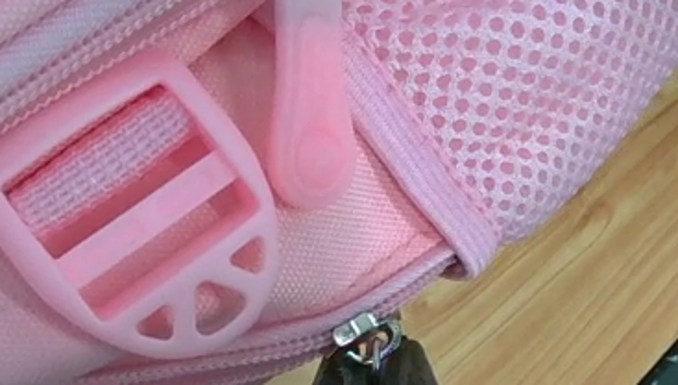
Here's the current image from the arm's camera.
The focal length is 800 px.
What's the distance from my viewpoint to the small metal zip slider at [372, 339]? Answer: 13.1 cm.
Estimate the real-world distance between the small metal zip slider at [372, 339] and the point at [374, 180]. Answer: Roughly 2.7 cm in a straight line.
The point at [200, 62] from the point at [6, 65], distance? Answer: That's roughly 2.8 cm.
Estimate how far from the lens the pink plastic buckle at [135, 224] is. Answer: Depth: 11.1 cm.
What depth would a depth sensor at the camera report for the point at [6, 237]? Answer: I'd estimate 10.7 cm.
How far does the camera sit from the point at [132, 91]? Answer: Around 11.1 cm.
